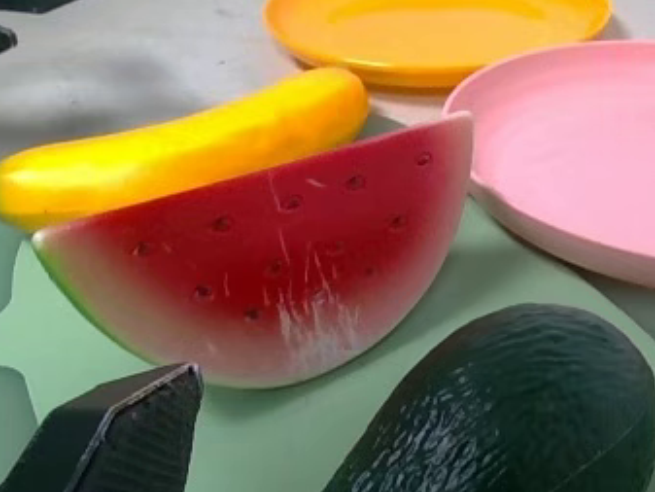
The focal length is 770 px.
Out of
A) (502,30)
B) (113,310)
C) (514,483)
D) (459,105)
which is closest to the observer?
(514,483)

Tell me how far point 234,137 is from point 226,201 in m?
0.10

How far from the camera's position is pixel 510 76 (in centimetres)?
34.6

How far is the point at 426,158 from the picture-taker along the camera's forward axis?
224 mm

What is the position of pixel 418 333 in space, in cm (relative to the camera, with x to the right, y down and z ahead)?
(2.8, 2.7, 23.2)

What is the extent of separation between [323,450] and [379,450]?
0.05m

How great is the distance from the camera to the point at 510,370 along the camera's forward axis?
154 millimetres

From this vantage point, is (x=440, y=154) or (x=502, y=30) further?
(x=502, y=30)

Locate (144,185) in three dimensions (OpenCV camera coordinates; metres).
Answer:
(-0.064, -0.021, 0.282)

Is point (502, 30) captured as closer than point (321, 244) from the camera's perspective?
No

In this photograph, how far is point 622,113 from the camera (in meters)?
0.33

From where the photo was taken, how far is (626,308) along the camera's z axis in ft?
0.76

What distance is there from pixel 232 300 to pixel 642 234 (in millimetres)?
148

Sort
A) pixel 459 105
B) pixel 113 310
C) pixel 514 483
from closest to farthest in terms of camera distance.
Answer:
pixel 514 483, pixel 113 310, pixel 459 105

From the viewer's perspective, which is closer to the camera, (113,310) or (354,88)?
(113,310)

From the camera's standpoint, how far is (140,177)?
0.28 meters

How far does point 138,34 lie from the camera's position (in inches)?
19.01

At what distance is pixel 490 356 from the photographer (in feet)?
0.52

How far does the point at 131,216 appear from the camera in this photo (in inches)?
7.57

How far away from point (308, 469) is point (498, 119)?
19.6 cm

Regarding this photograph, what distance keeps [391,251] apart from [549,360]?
77 mm

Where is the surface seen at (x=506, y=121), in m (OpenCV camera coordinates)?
(0.076, -0.053, 0.330)

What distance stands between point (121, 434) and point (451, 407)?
8.9cm
